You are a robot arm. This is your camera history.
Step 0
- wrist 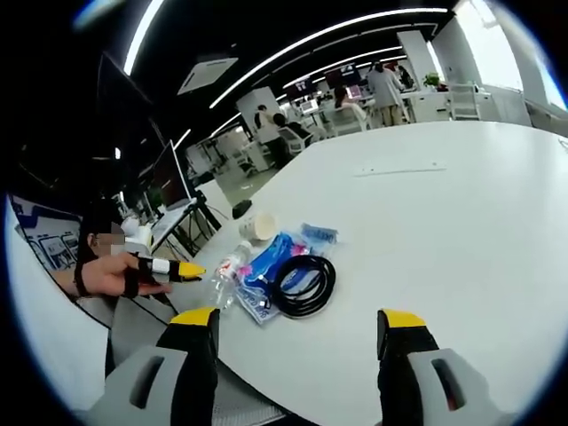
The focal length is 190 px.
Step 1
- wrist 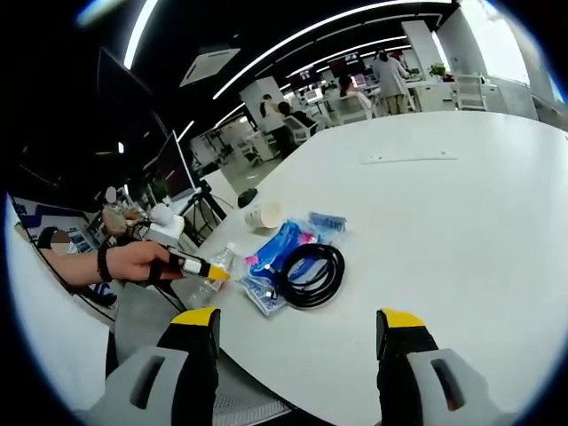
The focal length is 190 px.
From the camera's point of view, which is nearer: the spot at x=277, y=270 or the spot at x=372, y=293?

The spot at x=372, y=293

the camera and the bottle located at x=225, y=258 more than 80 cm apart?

No

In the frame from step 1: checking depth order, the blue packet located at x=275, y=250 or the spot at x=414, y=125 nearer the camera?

The blue packet located at x=275, y=250

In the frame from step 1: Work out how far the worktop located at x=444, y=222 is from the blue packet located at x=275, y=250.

31 cm

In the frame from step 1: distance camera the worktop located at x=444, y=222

24 cm

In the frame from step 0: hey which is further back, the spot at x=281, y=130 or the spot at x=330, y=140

The spot at x=281, y=130

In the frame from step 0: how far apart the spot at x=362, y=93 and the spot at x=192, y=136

415 cm

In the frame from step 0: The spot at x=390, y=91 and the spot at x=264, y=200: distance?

261 cm

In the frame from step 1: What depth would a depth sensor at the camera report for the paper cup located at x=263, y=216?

44 cm

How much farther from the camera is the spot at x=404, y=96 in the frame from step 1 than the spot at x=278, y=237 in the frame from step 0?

151 cm

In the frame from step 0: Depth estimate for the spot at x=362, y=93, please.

257 cm

